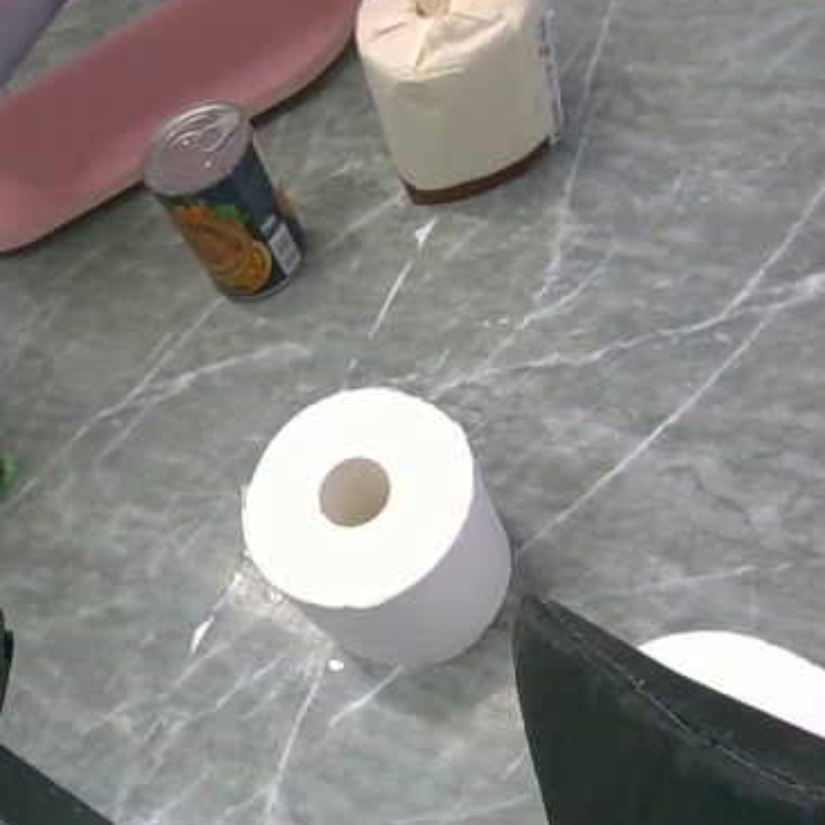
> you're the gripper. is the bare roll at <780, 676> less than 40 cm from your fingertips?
yes
